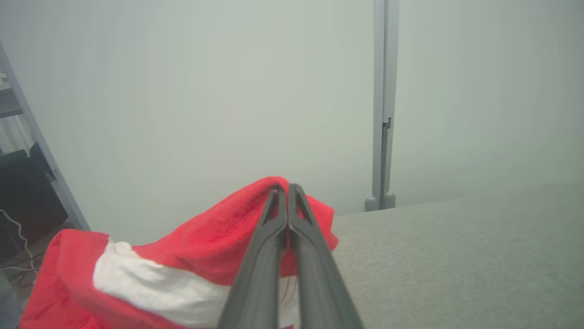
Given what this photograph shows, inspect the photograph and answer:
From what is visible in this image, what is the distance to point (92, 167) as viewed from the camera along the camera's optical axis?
66.2 centimetres

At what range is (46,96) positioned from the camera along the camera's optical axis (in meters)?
0.575

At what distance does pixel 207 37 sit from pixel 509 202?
80.6cm

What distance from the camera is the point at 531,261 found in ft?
0.985

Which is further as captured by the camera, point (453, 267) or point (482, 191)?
point (482, 191)

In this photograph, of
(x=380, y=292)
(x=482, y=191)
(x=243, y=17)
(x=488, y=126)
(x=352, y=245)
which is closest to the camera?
(x=380, y=292)

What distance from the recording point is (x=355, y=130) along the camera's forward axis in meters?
0.706

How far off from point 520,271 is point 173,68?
0.817 meters

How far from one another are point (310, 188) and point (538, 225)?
537 mm

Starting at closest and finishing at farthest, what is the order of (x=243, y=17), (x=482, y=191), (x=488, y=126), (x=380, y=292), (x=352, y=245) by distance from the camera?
(x=380, y=292) → (x=352, y=245) → (x=243, y=17) → (x=488, y=126) → (x=482, y=191)

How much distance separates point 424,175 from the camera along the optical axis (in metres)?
0.795

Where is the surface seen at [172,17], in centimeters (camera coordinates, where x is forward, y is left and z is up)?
(54.8, 30.7, 39.7)

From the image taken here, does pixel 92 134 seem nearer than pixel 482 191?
Yes

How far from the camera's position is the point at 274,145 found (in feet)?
2.289

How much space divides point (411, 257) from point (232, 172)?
0.549 metres

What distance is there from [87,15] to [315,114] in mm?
641

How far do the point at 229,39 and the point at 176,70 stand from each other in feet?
0.544

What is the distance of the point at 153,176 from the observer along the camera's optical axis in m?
0.694

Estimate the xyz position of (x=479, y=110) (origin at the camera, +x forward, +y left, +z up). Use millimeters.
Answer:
(720, -615, 211)

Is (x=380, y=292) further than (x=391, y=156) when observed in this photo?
No

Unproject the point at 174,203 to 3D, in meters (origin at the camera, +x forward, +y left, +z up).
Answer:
(0.732, 0.394, -0.096)

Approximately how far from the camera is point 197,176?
2.324 feet

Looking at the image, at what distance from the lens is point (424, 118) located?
2.361 feet
